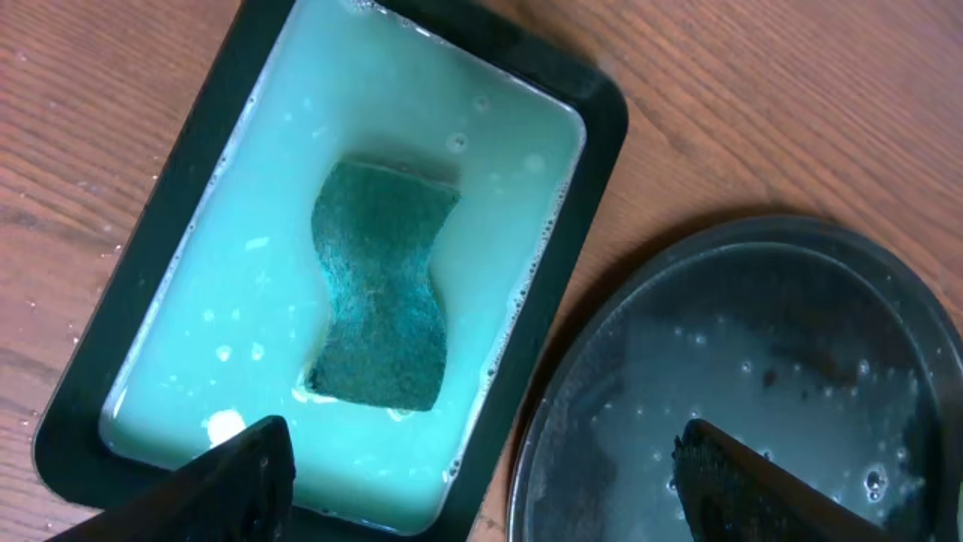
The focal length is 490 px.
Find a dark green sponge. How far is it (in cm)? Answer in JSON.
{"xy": [382, 208], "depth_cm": 23.1}
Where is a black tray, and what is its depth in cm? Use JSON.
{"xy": [95, 479], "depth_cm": 21.0}
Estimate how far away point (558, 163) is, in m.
0.282
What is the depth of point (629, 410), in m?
0.298
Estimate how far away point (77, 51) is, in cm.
22.7
